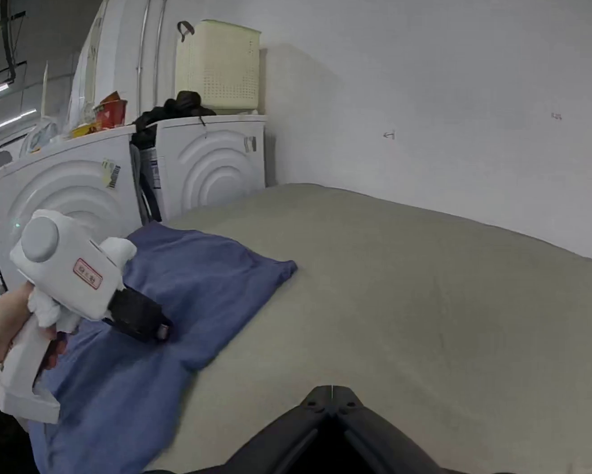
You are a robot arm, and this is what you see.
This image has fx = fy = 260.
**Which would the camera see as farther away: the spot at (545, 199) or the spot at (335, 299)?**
the spot at (545, 199)

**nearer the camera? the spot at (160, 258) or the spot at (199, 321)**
the spot at (199, 321)

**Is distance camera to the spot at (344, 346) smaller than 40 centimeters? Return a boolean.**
true

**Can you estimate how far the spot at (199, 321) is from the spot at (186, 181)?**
77.3 centimeters

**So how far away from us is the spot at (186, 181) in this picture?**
94.9 centimeters

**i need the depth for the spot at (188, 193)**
96.7 centimeters

